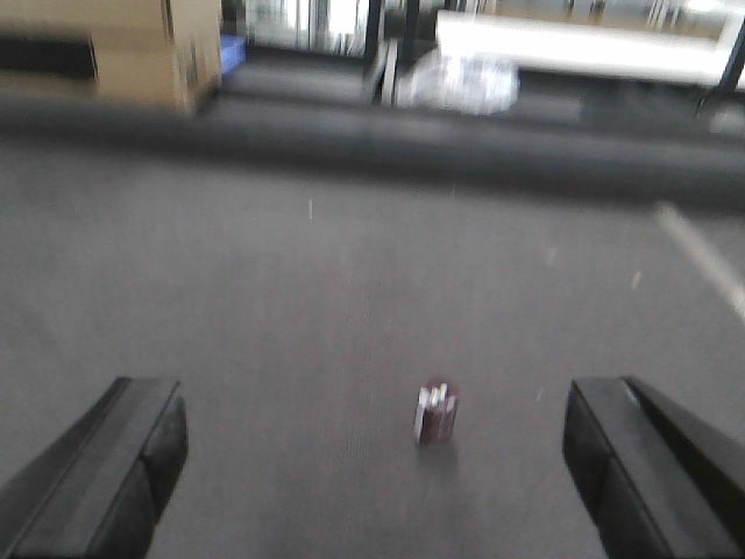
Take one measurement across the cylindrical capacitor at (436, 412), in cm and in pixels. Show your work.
Real size ≈ 3.0 cm
Endpoints: (417, 409), (454, 415)
Apparent size = √((454 - 417)² + (415 - 409)²) = 37 px
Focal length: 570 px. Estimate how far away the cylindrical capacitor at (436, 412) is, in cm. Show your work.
Distance = focal length · real size / apparent size = 570 · 3.0 / 37 = 46.2 cm
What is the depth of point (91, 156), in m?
0.84
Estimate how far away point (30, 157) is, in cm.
81.5
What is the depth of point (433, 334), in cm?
56.5
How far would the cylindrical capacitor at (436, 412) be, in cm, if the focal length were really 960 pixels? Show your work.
Distance = focal length · real size / apparent size = 960 · 3.0 / 37 = 77.8 cm
